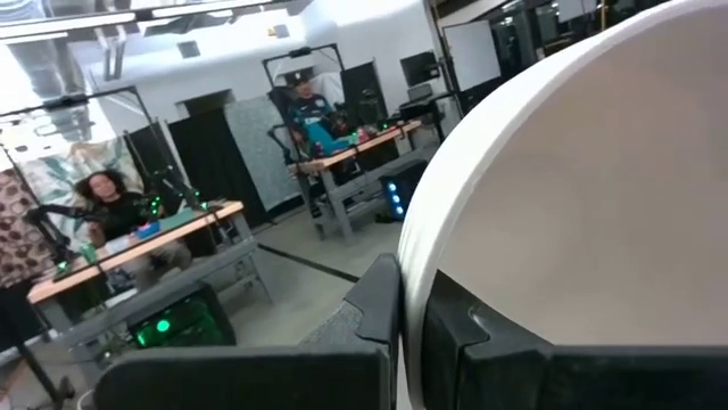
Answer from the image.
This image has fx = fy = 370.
Prompt: From where the camera stands, is the surface at (x=114, y=342) or the surface at (x=540, y=208) closer?
Response: the surface at (x=540, y=208)

Prompt: Please tell me the depth of the surface at (x=36, y=67) as seen from the camera.
Response: 3.13 metres

Prompt: Need depth of the surface at (x=116, y=203) from the camera.
Response: 2.82 metres

